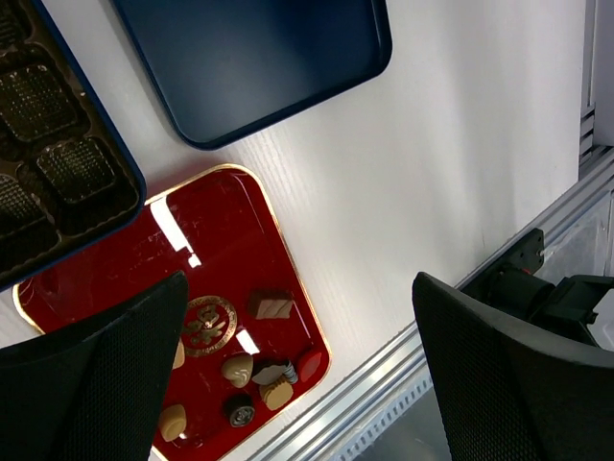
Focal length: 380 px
**lateral offset of the gridded box seen at [48, 164] from the gripper fingers?**
5.7 in to the left

**The chocolate seen at [237, 370] sideways from the fingers: how far?**
2.2 in to the left

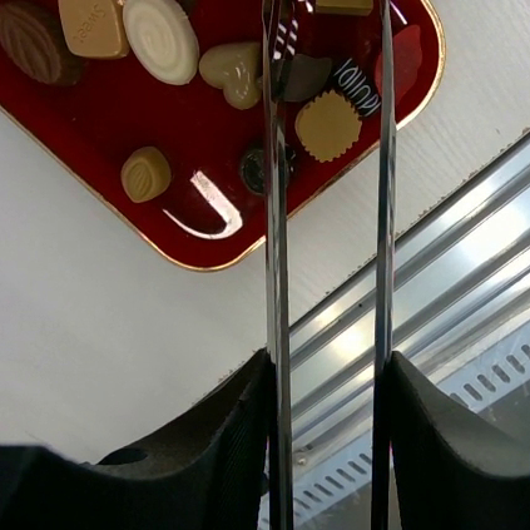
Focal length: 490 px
**lateral offset of the red tray seen at [87, 125] from the gripper fingers?**
4.6 in to the left

**The chocolate seen at [163, 38] sideways from the fingers: how far?**
2.7 in to the left

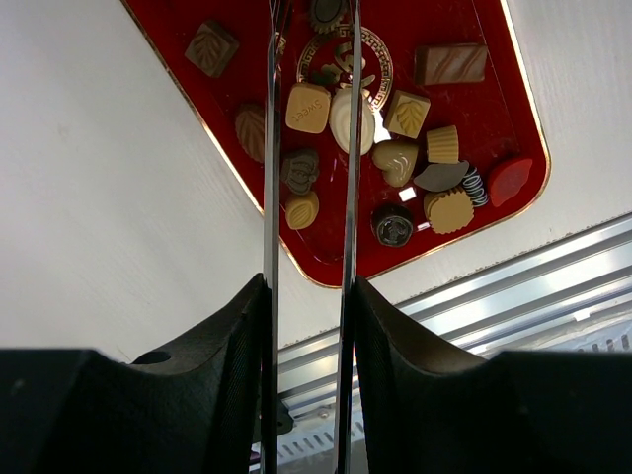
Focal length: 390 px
**lateral offset of the chocolate seen at [395, 158] from the gripper fingers?**
2.0 in to the right

